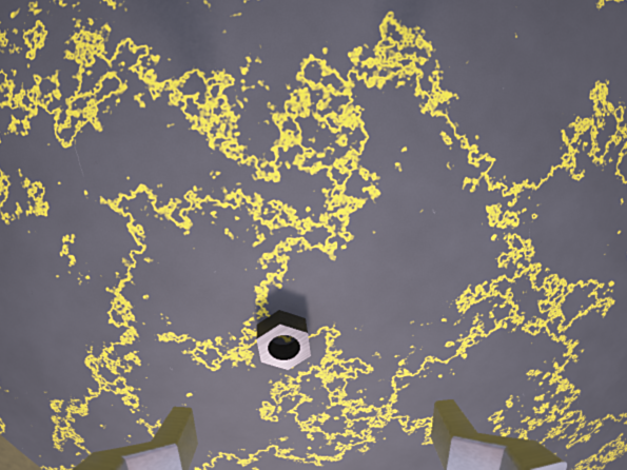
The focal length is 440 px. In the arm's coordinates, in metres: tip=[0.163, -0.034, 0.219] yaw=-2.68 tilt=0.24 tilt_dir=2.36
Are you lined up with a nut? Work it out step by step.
Nut: pixel (282, 351)
Spot straight below the gripper: (294, 279)
Error right in the picture ~ -0.011 m
Error up in the picture ~ -0.051 m
Picture right, in the arm's axes = (cos(yaw), sin(yaw)) = (cos(-2.68), sin(-2.68)) = (-0.895, -0.445)
Picture up, in the arm's axes = (-sin(yaw), cos(yaw)) = (0.445, -0.895)
Move = error right * picture right + error up * picture up = -0.011 * (-0.895, -0.445) + (-0.051) * (0.445, -0.895) = (-0.013, 0.051) m
New position = tip + move = (0.163, -0.034) + (-0.013, 0.051) = (0.150, 0.017) m
Length of the move = sqrt((-0.013)**2 + 0.051**2) = 0.053 m
Lined up (within 0.02 m)? 0.053 >= 0.02, so no
